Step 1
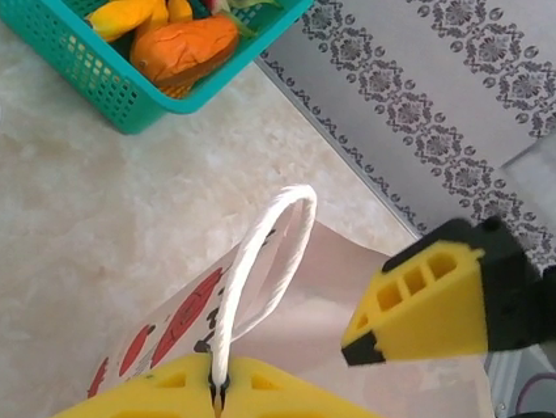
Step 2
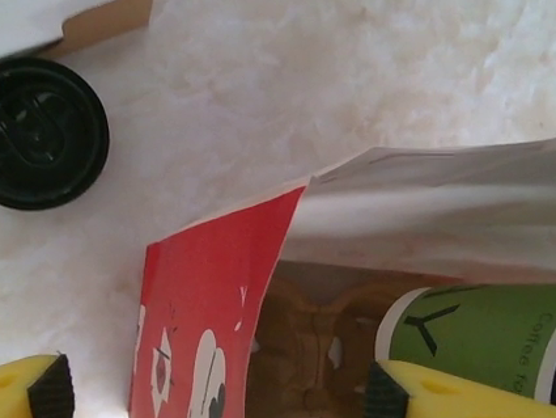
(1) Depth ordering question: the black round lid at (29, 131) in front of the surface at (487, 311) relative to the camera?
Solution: no
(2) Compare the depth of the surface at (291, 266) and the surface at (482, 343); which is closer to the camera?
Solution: surface at (482, 343)
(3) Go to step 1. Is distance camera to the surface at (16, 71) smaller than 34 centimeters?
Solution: no
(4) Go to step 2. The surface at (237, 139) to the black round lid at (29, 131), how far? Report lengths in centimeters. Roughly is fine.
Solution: 14
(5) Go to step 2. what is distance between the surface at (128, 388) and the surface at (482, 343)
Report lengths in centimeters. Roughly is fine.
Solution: 23
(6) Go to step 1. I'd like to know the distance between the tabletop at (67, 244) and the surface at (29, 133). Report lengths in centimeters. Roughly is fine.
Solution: 12
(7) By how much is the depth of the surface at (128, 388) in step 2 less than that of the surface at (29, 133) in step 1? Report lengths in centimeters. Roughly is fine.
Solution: 13
